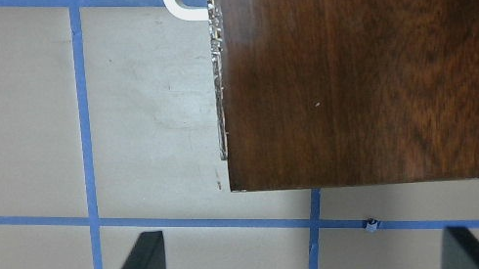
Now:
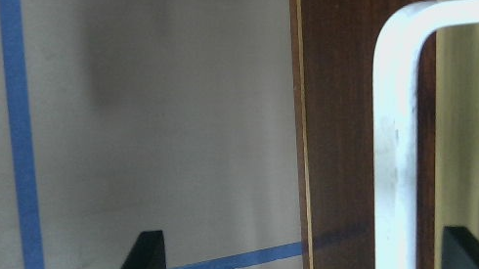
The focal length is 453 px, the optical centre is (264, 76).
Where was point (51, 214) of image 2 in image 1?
out of view
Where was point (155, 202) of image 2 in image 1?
out of view
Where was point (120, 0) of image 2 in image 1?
out of view
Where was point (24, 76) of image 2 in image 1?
out of view
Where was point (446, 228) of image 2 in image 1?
on the gripper
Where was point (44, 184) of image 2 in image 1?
out of view
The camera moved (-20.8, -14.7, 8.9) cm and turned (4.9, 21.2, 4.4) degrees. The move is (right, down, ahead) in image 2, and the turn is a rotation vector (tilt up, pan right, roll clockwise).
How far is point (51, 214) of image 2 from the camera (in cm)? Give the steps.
Match in image 1: out of view, so can't triangulate
Estimated depth ≈ 25.2 cm
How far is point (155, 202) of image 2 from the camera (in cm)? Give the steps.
Match in image 1: out of view, so can't triangulate
Estimated depth ≈ 27.3 cm
